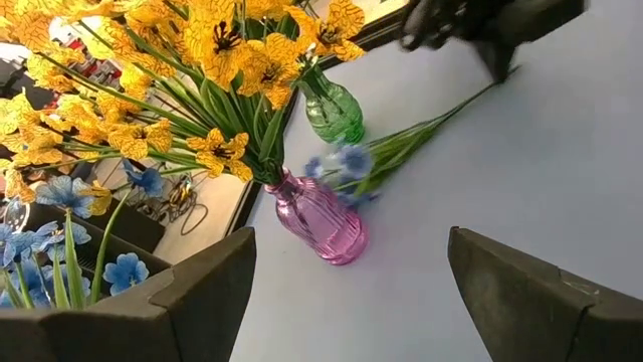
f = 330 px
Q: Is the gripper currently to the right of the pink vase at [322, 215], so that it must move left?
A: yes
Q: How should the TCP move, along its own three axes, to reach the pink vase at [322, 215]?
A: left by 1.3 cm, then down by 8.6 cm, then forward by 20.1 cm
